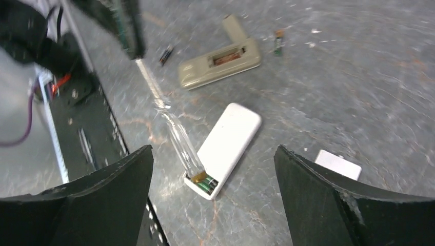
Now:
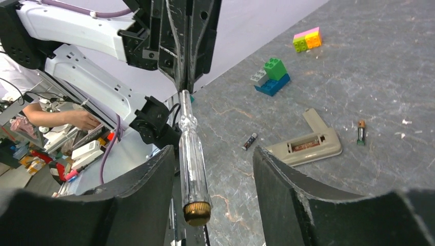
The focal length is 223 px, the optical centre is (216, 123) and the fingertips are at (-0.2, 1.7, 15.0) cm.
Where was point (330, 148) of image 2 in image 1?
[250, 60]
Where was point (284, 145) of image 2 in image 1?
[204, 59]
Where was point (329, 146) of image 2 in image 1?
[250, 58]
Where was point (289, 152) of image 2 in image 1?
[211, 67]
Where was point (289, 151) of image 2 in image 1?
[210, 65]
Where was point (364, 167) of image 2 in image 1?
[279, 77]
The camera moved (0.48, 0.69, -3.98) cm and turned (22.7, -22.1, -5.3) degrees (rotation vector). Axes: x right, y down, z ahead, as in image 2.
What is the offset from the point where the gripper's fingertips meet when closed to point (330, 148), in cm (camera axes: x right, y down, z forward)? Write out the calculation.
Match in image 1: (250, 60)
Lens distortion: small
With the camera's turn undone = (250, 60) rotated by (-22.7, 22.1, 5.3) degrees = (349, 157)
Parallax in x = 349 - 330 = 19 px
Pixels from centre = 349 - 216 = 133 px
Depth = (focal length × move right - pixels from centre × move ahead) / parallax = (223 × 0.48 - 133 × (-3.98)) / 19 = (107.04 - (-529.34)) / 19 = 636.38 / 19 = 33.5 cm
Right of the camera ≈ 17.3 cm
Down from the camera ≈ 3.7 cm
Offset = (right, down, depth) - fingertips = (17.3, 3.7, 33.5) - (-0.2, 1.7, 15.0) = (17.5, 2.0, 18.5) cm
Between the fingers? no
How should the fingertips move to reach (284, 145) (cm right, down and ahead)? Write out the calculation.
Match in image 1: (204, 59)
Lens distortion: small
With the camera's turn undone = (204, 59) rotated by (-22.7, 22.1, 5.3) degrees = (295, 152)
Parallax in x = 295 - 284 = 11 px
Pixels from centre = 295 - 216 = 79 px
Depth = (focal length × move right - pixels from centre × move ahead) / parallax = (223 × 0.48 - 79 × (-3.98)) / 11 = (107.04 - (-314.42)) / 11 = 421.46 / 11 = 38.3 cm
Right of the camera = (x - centre x) × depth / focal length = (284 - 216) × 38.3 / 223 = 11.7 cm
Down from the camera = (y - centre y) × depth / focal length = (145 - 123) × 38.3 / 223 = 3.8 cm
Offset = (right, down, depth) - fingertips = (11.7, 3.8, 38.3) - (-0.2, 1.7, 15.0) = (11.9, 2.1, 23.3) cm
Between the fingers? no
